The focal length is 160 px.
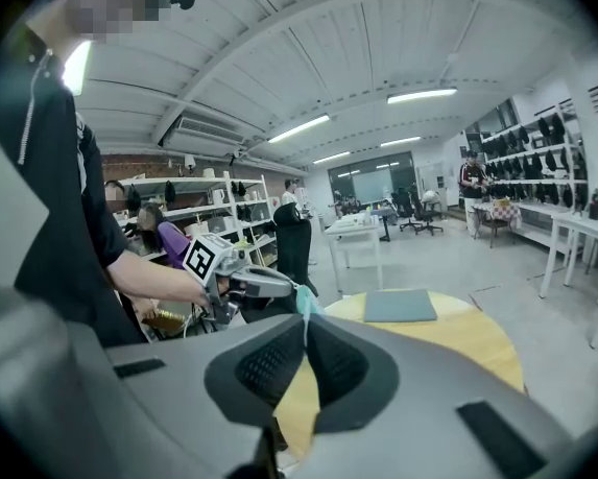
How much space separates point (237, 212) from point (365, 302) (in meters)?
2.620

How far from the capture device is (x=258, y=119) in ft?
8.143

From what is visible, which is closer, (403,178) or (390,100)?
(390,100)

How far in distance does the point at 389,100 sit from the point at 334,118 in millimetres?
1407

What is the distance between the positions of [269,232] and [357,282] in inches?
83.89

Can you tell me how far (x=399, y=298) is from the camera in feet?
1.542

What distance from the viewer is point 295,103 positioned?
2215 millimetres

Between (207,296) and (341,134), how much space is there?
15.621 feet

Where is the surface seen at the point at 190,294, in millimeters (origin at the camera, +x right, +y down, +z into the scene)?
(-196, 100, 247)

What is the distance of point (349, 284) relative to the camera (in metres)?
2.065

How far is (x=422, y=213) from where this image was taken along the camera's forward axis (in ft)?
9.625

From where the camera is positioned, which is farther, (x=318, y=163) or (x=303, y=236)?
(x=318, y=163)

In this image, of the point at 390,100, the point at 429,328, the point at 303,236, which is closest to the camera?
the point at 429,328

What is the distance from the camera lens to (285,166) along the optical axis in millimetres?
4589

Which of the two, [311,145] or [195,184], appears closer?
[195,184]

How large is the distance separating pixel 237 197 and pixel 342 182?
340.8 cm

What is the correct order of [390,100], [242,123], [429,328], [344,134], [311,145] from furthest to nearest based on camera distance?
[311,145]
[344,134]
[242,123]
[390,100]
[429,328]

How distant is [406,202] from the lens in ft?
11.082

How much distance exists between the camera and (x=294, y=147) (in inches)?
166.12

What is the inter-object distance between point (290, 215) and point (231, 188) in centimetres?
196.9

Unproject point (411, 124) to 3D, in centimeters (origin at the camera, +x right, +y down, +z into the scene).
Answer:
(313.1, -322.0, 319.2)

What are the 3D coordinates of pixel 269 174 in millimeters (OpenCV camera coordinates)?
(-919, -2012, 4654)

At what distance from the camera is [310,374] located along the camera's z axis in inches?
12.95
